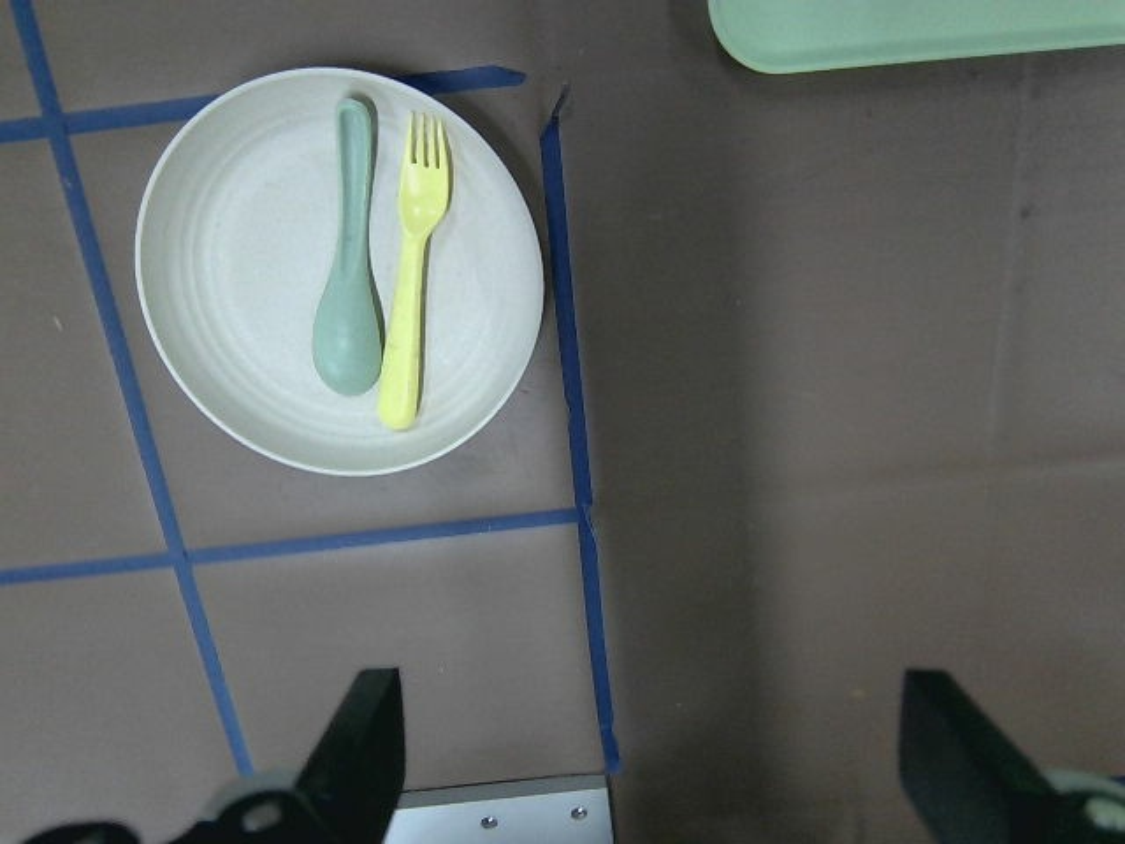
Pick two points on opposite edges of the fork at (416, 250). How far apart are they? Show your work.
Physical span ≈ 16.2 cm
Edges: (395, 427), (433, 117)
Span in pixels = √((433 − 395)² + (427 − 117)²) = 312 px
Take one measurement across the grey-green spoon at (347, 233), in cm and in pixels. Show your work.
Physical span ≈ 15.2 cm
Edges: (347, 99), (347, 394)
Span in pixels = 394 − 99 = 295 px
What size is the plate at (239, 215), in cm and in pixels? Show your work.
Physical span ≈ 20.4 cm
Edges: (136, 271), (542, 271)
Span in pixels = 542 − 136 = 406 px
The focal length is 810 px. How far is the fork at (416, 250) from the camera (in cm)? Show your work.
Distance = focal length × physical span / span in pixels = 810 × 16.2 / 312 = 42.1 cm
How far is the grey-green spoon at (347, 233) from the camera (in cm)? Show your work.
Distance = focal length × physical span / span in pixels = 810 × 15.2 / 295 = 41.7 cm
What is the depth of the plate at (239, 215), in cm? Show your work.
Distance = focal length × physical span / span in pixels = 810 × 20.4 / 406 = 40.7 cm
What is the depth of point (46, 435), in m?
0.453
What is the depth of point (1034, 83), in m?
0.412
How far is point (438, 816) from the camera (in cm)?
54.6
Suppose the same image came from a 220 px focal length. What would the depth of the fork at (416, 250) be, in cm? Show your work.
Distance = focal length × physical span / span in pixels = 220 × 16.2 / 312 = 11.4 cm
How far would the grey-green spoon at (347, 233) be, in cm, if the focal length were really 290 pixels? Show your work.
Distance = focal length × physical span / span in pixels = 290 × 15.2 / 295 = 14.9 cm
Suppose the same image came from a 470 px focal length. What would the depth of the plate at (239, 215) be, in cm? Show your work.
Distance = focal length × physical span / span in pixels = 470 × 20.4 / 406 = 23.6 cm
